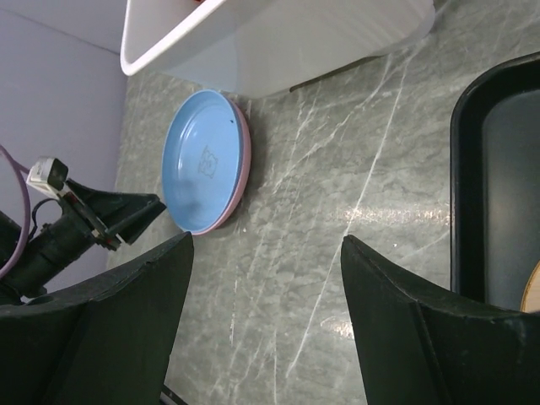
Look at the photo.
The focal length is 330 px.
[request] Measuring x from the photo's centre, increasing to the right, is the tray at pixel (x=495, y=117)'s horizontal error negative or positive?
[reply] positive
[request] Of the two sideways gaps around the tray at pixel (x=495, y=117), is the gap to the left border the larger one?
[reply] yes
